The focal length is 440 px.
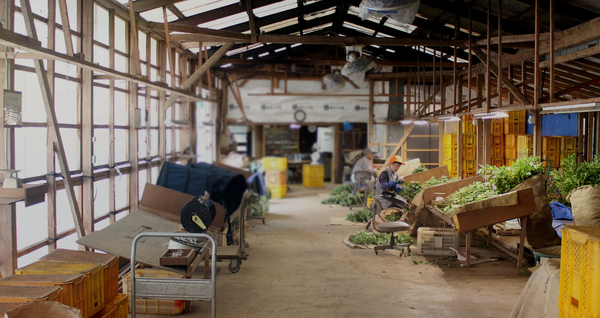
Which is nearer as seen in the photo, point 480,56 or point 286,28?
point 480,56

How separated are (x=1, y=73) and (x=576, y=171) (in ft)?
22.5

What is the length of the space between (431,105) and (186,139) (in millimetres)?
7958

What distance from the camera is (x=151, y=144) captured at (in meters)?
8.45

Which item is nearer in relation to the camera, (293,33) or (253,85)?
(293,33)

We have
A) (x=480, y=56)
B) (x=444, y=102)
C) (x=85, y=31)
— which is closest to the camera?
(x=85, y=31)

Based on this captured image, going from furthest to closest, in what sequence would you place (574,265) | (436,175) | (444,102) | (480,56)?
(444,102)
(436,175)
(480,56)
(574,265)

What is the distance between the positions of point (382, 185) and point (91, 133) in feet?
17.6

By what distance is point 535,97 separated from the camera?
569cm

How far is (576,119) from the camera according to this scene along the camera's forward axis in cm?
1124

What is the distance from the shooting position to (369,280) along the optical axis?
6.16 meters

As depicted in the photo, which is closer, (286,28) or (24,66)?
(24,66)

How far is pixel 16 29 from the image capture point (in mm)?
4387

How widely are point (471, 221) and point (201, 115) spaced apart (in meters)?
5.43

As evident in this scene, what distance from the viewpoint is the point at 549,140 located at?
10.9m

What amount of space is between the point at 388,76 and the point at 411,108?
1.32m

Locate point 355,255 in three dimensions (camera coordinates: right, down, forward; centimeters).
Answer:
(96, 165, 749)

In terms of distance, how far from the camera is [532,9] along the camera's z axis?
267 inches

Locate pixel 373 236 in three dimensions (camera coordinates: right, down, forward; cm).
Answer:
(139, 147, 824)

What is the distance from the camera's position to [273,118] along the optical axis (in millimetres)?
2480

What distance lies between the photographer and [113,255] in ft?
14.2

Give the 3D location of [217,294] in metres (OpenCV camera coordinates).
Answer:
(-1.06, 1.73, 5.60)

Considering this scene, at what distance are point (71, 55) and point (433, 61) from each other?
908cm
